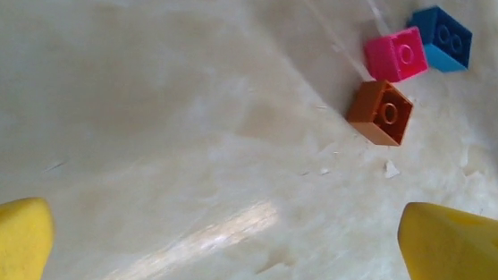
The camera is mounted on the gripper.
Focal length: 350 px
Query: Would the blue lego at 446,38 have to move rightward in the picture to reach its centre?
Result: no
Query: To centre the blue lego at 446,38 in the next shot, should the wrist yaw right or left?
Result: right
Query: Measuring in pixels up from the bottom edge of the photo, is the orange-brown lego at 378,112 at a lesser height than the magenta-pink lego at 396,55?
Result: yes
